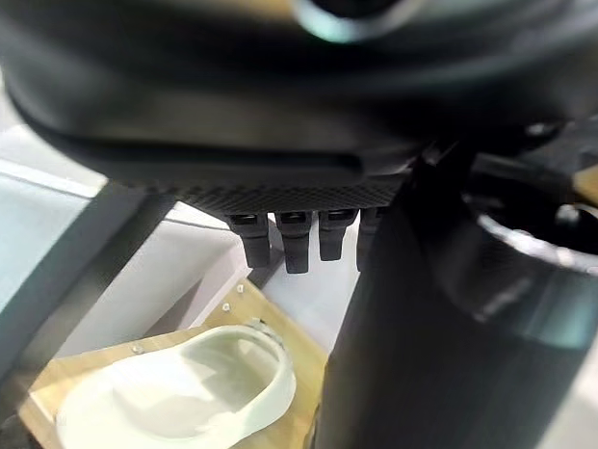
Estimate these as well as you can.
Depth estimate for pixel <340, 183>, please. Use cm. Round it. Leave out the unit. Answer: 7
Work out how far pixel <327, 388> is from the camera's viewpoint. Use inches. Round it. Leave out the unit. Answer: 3
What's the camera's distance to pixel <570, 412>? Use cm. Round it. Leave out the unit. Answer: 33
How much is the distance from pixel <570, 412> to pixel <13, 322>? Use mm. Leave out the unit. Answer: 537
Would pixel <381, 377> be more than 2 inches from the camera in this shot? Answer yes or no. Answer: yes
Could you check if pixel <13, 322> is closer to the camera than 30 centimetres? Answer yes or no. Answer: yes
